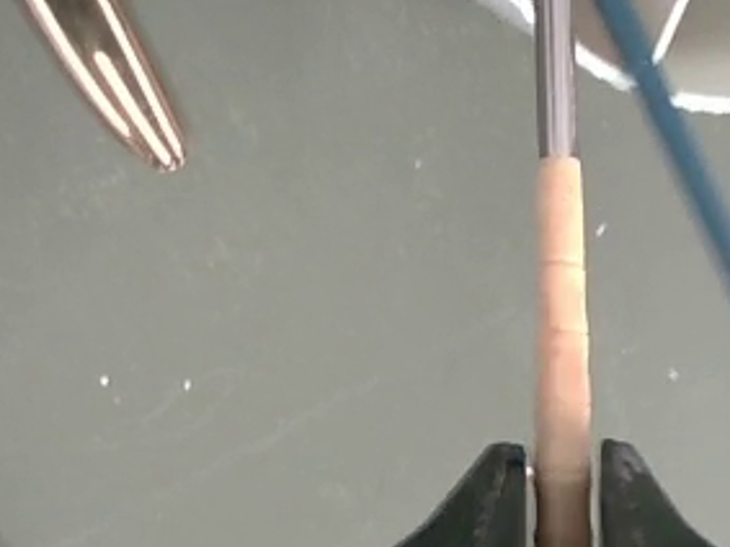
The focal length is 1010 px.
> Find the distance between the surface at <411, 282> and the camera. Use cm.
29.5 centimetres
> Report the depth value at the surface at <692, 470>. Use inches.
14.7 inches
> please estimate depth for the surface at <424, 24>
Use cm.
26.1 centimetres
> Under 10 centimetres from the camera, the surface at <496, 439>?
No
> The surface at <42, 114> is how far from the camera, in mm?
245 millimetres
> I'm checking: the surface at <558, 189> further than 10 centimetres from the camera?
Yes
